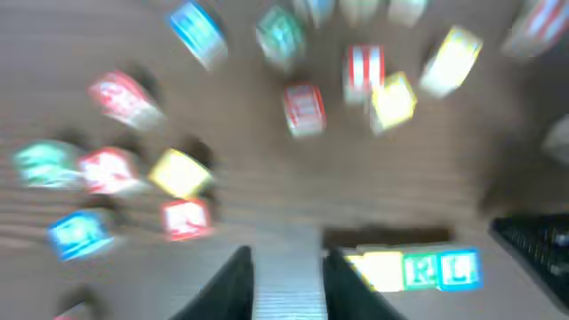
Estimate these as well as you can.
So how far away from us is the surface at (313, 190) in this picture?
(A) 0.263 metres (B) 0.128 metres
A
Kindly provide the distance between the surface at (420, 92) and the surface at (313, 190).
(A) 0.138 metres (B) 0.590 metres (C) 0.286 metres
A
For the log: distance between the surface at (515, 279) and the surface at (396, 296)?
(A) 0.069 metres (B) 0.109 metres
B
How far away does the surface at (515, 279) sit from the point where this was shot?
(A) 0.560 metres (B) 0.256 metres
B
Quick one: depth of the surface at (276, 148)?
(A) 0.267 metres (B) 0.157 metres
A
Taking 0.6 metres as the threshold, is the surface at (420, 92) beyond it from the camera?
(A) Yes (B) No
B
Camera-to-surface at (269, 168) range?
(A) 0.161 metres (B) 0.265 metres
B
